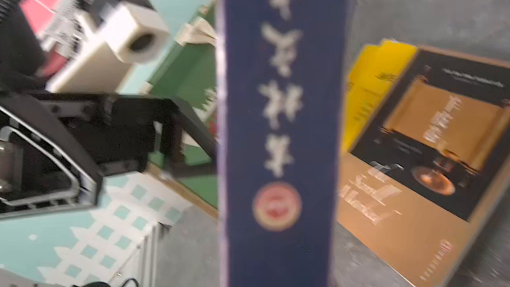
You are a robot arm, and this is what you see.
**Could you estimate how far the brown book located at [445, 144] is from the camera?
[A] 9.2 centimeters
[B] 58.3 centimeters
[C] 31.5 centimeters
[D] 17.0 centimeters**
[C] 31.5 centimeters

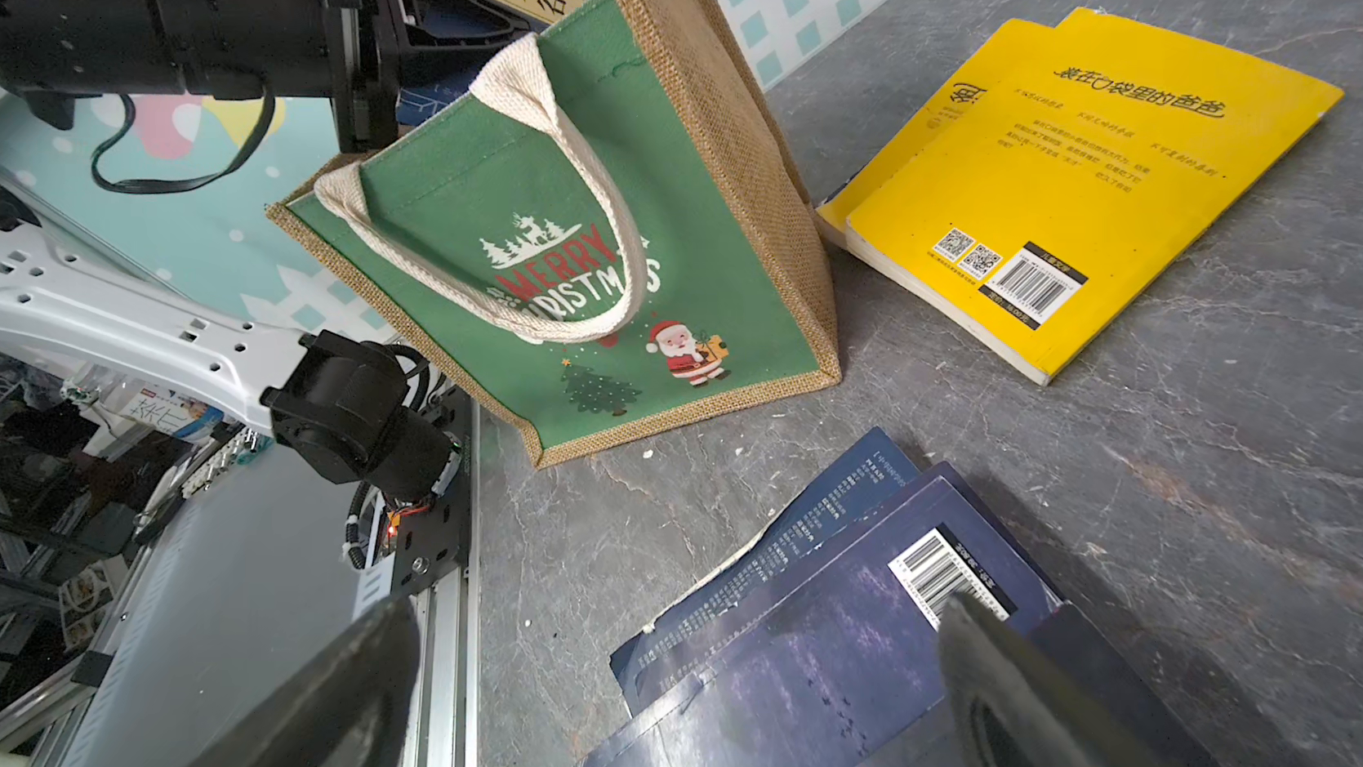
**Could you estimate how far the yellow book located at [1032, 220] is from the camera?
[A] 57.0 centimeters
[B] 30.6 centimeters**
[B] 30.6 centimeters

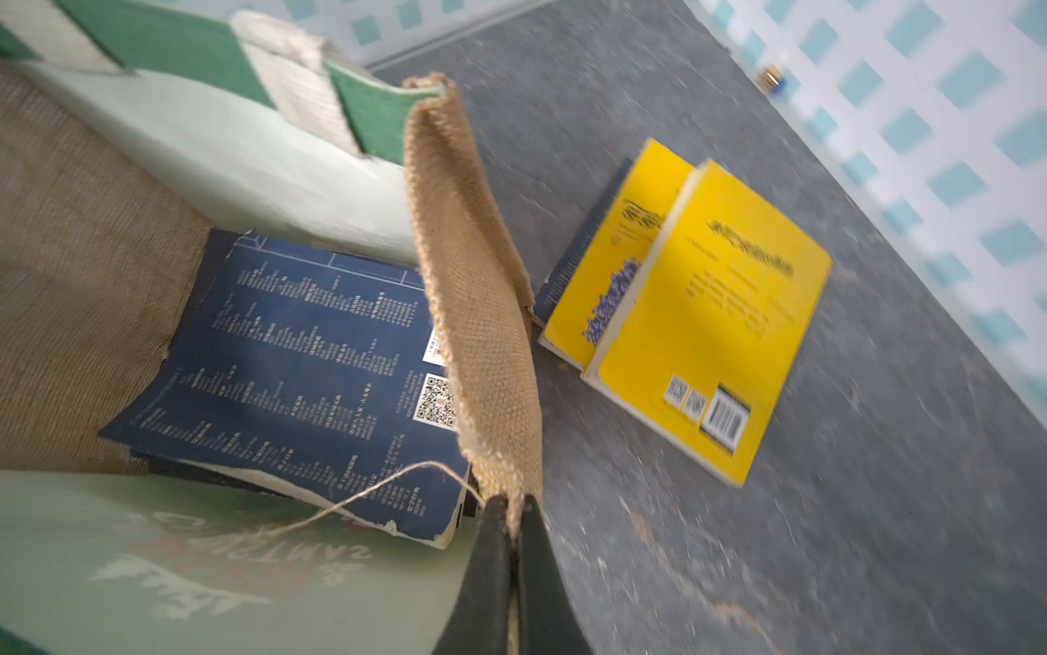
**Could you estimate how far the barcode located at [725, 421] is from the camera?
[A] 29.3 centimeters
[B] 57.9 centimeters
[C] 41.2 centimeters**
[A] 29.3 centimeters

